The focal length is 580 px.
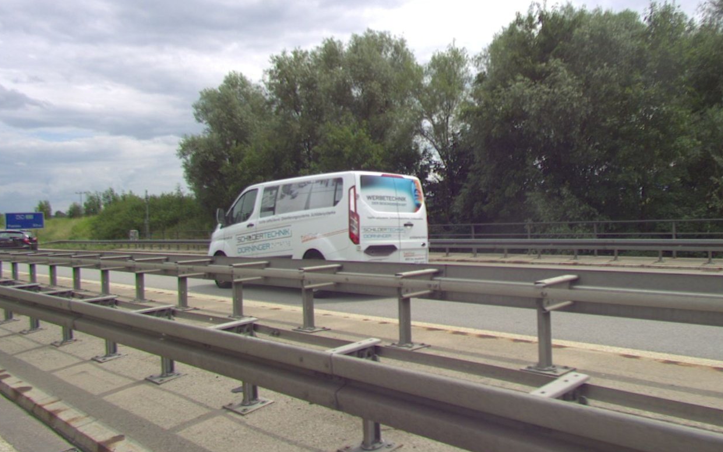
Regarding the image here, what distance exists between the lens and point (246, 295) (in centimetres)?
1049

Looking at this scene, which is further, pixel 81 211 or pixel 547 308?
pixel 81 211

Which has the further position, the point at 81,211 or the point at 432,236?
the point at 81,211

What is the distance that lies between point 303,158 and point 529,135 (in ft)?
52.4

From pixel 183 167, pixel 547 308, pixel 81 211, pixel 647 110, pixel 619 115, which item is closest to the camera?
pixel 547 308

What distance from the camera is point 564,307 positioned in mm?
4056

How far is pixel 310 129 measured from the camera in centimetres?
3809

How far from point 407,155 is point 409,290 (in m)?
27.7

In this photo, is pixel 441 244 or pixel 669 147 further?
pixel 669 147

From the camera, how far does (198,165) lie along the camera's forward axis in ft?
153

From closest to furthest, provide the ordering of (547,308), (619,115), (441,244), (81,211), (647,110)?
(547,308) → (441,244) → (647,110) → (619,115) → (81,211)

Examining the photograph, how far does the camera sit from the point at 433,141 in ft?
109

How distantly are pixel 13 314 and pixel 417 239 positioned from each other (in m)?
6.65

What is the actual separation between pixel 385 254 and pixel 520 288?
4.34 meters

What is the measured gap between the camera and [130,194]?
70493 millimetres

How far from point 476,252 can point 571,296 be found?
134 inches

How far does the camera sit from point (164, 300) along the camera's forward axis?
9.51 meters

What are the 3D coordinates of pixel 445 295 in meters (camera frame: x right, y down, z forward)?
(0.71, 0.57, 4.82)

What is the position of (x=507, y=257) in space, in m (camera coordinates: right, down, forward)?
(1.73, 0.36, 6.73)

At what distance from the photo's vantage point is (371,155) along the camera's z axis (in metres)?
31.3

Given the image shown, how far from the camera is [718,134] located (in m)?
26.0

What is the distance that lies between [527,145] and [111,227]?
134 feet

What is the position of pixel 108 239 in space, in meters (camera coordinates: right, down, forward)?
(-22.59, 1.18, 55.53)
